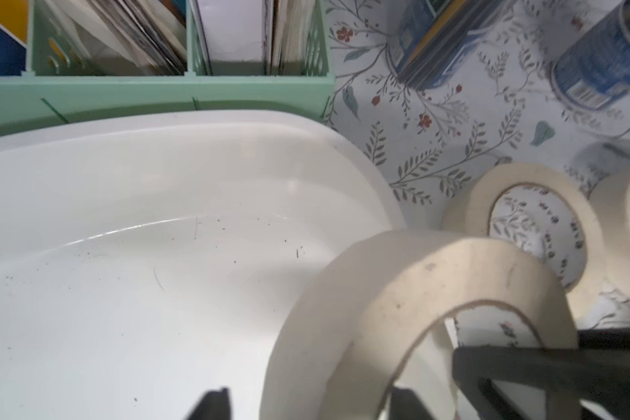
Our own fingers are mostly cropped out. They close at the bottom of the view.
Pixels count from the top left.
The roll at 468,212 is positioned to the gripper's right.
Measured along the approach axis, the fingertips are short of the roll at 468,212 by 0.158 metres.
